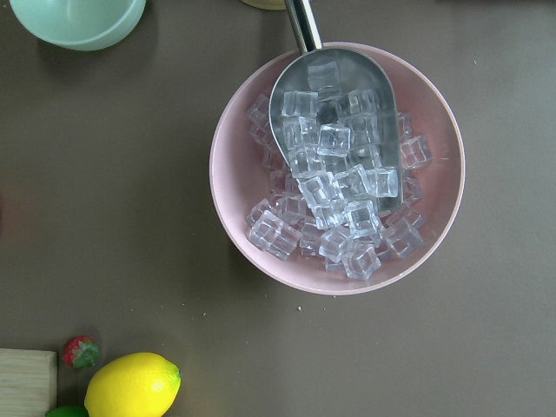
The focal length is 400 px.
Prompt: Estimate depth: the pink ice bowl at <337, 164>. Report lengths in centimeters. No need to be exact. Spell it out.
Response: Thirty-two centimetres

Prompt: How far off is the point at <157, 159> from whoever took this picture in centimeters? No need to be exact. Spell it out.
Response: Forty-two centimetres

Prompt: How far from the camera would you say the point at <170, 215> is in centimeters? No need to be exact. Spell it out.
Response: Forty-two centimetres

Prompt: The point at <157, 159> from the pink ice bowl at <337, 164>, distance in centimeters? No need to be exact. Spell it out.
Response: Twenty centimetres

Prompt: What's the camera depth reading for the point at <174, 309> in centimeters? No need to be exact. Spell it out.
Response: Forty-one centimetres

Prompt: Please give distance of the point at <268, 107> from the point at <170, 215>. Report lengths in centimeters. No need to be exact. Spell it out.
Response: Sixteen centimetres

